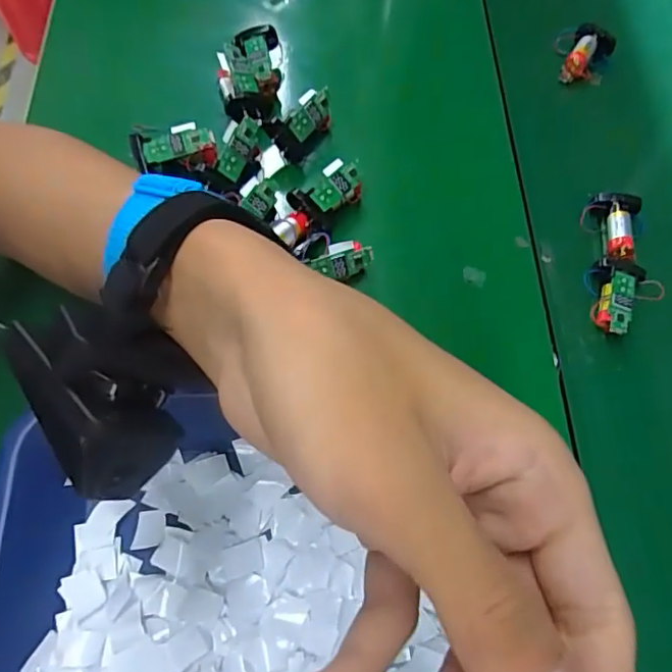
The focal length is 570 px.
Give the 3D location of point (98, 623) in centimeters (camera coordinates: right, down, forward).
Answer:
(-10.9, 13.3, 26.2)

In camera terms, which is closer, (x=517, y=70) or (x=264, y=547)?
(x=264, y=547)

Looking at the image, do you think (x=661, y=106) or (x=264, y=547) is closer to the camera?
(x=264, y=547)

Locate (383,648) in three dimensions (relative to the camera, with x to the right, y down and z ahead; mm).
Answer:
(12, 81, 141)

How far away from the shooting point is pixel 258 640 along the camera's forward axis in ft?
0.836

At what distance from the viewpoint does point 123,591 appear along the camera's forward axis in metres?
0.271

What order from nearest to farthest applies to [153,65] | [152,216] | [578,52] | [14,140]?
[152,216] < [14,140] < [578,52] < [153,65]

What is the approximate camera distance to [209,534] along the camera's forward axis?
0.286m

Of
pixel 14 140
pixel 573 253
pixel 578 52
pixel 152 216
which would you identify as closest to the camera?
pixel 152 216

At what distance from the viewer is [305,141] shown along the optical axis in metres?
0.407

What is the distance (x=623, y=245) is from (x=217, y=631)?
327mm

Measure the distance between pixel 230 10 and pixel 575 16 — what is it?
0.290m

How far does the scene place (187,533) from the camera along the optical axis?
286 millimetres

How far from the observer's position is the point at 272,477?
0.296 meters

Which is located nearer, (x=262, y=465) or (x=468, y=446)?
(x=468, y=446)

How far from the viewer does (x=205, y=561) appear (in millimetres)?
280

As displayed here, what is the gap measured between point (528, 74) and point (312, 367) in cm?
42.5

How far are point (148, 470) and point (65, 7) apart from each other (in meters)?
0.539

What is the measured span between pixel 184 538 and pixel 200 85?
45.6 centimetres

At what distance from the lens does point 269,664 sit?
249 millimetres

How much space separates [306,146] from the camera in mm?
410

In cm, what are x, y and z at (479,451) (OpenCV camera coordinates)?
(3.4, 2.7, 12.9)

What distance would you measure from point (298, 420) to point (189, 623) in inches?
7.46
